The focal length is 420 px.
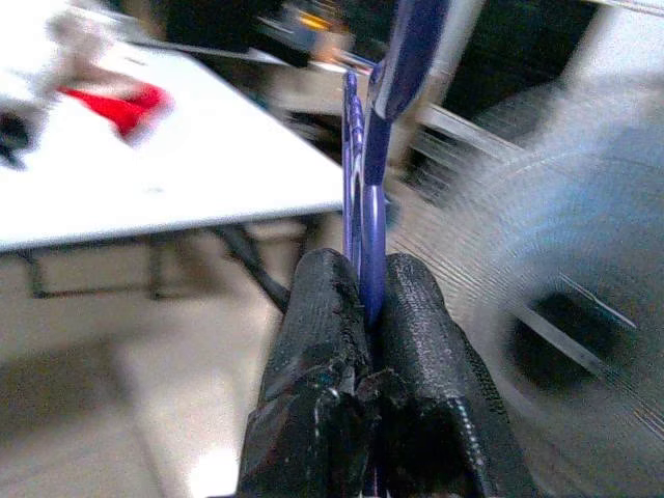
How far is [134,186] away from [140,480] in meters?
0.711

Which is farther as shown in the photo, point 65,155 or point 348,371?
point 65,155

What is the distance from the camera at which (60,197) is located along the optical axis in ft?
1.119

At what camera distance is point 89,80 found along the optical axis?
0.446 meters

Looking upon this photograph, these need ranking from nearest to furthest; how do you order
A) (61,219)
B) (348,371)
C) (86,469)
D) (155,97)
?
(348,371) → (61,219) → (155,97) → (86,469)

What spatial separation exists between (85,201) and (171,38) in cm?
76.9

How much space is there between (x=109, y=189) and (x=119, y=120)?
0.131 meters

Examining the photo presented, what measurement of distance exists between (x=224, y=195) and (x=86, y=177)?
0.128 m

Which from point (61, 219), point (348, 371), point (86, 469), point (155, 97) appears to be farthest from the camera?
point (86, 469)

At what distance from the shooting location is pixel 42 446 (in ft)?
2.741

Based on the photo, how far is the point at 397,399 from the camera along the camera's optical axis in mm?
58

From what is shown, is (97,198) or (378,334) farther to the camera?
(97,198)

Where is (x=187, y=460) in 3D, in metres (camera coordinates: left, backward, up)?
(0.307, -0.888, -0.458)

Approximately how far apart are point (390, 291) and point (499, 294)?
1.167 ft

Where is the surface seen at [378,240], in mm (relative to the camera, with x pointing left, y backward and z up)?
(-8, -77, 1)

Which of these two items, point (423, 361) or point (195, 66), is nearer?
point (423, 361)

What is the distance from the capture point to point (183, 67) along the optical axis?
81.7cm

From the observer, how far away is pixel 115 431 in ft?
2.932

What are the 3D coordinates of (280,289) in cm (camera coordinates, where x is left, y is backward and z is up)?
(8.1, -66.5, -7.3)

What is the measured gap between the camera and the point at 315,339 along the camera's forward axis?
2.43 inches

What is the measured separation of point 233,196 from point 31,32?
214 millimetres

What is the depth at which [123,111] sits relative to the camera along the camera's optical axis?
1.565 feet

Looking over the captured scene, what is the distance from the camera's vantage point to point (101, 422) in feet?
2.950
